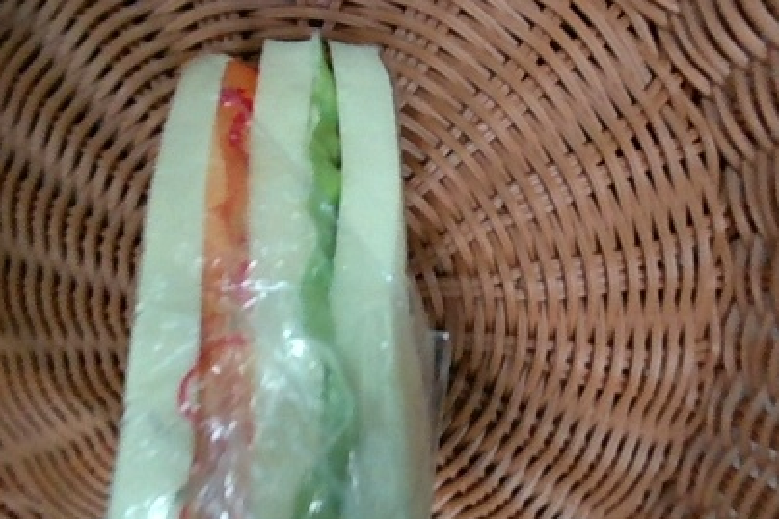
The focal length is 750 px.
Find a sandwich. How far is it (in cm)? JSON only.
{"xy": [270, 415], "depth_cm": 12.1}
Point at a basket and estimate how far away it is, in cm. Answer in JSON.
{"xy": [712, 222], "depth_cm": 18.4}
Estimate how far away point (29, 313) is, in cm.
20.7
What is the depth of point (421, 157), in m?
0.189
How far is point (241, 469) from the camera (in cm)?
11.7
